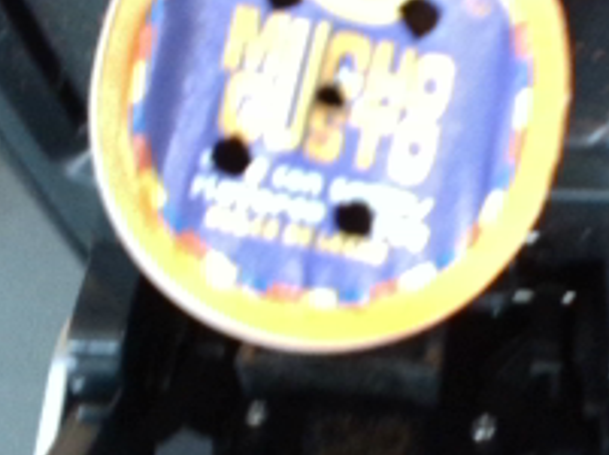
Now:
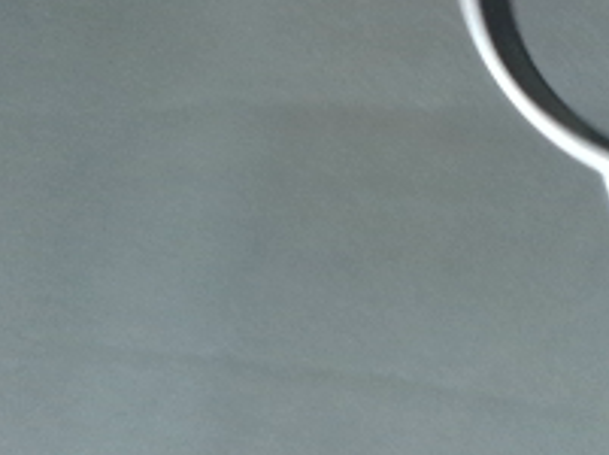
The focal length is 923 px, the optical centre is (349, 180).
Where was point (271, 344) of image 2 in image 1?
out of view
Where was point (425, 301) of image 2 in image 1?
out of view
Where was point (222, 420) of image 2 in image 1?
out of view
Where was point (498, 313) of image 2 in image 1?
out of view
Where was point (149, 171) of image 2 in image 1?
out of view
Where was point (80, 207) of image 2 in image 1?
out of view
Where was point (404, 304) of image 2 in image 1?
out of view
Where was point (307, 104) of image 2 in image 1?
out of view
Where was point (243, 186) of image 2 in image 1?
out of view
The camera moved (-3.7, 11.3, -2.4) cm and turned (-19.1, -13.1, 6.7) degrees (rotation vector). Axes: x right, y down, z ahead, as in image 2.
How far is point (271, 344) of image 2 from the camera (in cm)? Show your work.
Match in image 1: out of view, so can't triangulate
Depth ≈ 46.5 cm
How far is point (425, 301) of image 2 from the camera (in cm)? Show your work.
Match in image 1: out of view, so can't triangulate
Depth ≈ 44.7 cm
